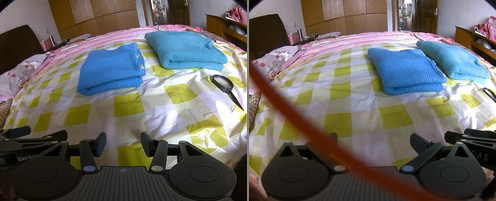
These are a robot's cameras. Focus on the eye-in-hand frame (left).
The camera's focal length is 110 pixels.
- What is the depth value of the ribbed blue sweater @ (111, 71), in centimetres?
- ~25.6 centimetres
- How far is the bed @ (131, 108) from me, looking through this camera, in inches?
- ~8.4 inches
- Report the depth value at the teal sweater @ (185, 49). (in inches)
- ~10.0 inches
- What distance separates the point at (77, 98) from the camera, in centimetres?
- ~27.5 centimetres
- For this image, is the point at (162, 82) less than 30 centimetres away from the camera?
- yep
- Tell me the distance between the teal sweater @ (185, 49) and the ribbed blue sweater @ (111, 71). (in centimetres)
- ~21.1 centimetres
